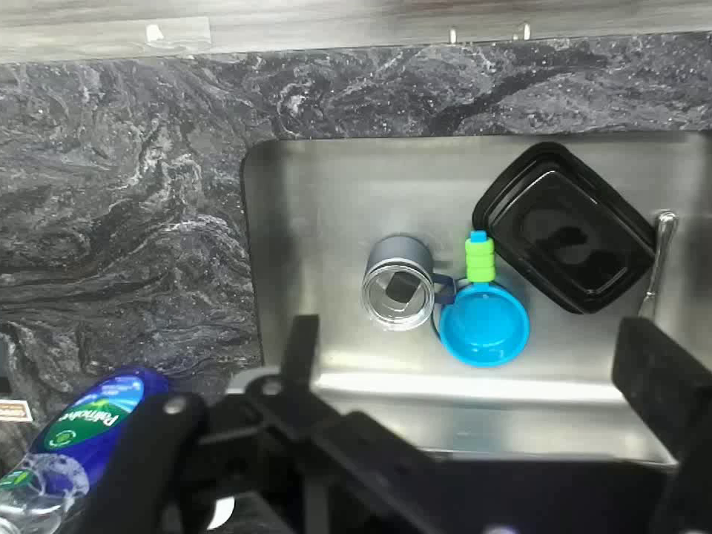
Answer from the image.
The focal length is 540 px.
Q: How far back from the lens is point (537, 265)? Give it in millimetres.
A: 683 millimetres
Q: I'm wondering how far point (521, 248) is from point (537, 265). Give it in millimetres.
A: 31 millimetres
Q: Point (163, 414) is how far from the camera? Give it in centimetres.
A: 10.4 centimetres
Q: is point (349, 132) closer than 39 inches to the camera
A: yes
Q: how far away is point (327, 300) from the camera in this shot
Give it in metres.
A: 0.794 metres
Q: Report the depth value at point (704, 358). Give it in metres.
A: 0.644 metres
